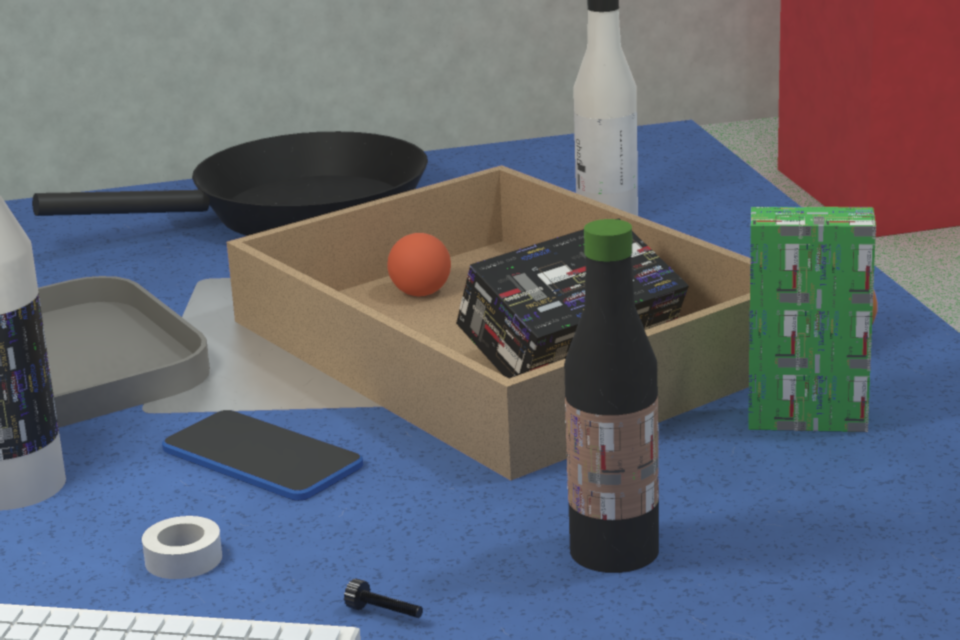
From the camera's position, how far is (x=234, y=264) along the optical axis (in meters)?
1.633

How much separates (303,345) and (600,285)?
453 millimetres

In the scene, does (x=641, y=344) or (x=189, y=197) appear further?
(x=189, y=197)

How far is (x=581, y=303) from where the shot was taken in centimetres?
148.6

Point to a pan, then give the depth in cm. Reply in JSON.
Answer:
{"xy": [269, 181], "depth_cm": 200.4}

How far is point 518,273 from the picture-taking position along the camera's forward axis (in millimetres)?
1499

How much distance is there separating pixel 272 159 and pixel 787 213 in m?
0.781

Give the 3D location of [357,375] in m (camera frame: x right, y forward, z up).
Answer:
(-0.098, 1.508, -0.044)

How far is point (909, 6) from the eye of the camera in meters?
4.071

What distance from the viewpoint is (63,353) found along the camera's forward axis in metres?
1.607

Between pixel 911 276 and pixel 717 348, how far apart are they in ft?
8.839

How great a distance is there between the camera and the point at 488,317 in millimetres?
1494

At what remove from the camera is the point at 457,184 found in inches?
69.18

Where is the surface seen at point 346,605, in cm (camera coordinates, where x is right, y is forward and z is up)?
(-8.6, 120.7, -18.3)

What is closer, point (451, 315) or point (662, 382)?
point (662, 382)

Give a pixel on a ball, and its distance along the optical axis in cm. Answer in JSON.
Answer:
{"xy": [419, 264], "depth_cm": 165.7}

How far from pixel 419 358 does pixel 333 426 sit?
0.310 feet

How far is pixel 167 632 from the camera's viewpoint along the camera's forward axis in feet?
3.821

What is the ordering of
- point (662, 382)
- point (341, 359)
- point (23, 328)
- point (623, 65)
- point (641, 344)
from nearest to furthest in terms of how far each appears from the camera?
point (641, 344), point (23, 328), point (662, 382), point (341, 359), point (623, 65)
